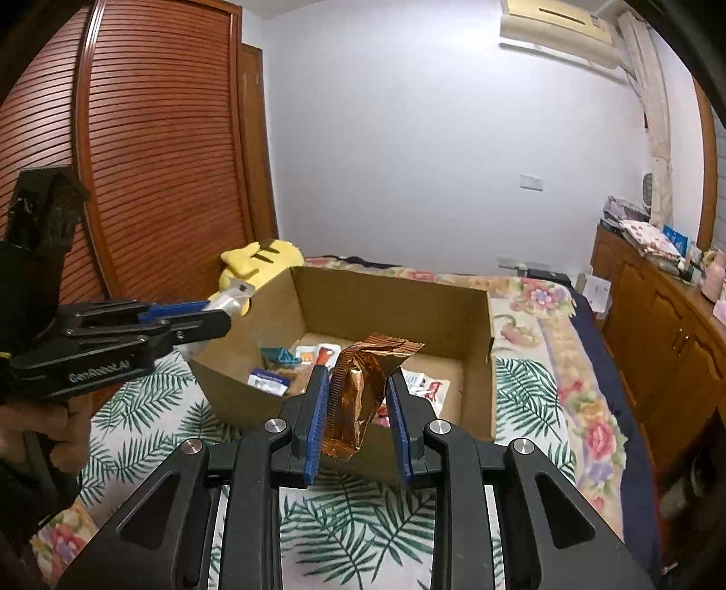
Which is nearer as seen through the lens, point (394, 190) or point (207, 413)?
point (207, 413)

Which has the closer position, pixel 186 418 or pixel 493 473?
pixel 493 473

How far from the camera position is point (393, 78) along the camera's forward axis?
4.687 ft

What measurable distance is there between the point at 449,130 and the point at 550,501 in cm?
197.0

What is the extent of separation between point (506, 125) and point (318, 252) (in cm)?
176.5

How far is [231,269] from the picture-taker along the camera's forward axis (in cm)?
99.3

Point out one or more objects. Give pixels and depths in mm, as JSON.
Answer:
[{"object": "floral cover", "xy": [545, 327], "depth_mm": 881}, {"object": "crinkled copper foil packet", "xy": [363, 381], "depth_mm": 112}, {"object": "slatted wooden door", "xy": [159, 159], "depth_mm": 663}, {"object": "open cardboard box", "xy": [390, 291], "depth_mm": 398}, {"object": "yellow plush toy", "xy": [263, 259], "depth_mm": 1119}]

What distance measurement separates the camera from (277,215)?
2263mm

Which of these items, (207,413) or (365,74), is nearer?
(207,413)

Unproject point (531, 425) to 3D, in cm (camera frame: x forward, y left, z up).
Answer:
(28.6, -23.0, -16.3)

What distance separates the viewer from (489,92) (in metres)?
1.282

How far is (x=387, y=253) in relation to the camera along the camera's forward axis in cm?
212.8

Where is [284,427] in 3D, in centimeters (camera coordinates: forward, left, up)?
(7.8, 2.2, -3.9)

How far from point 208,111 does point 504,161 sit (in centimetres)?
172.8

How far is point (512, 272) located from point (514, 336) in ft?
4.020

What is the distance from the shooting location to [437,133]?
155.7 centimetres

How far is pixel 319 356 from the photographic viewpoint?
1.339ft

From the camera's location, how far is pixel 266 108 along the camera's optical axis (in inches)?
70.18
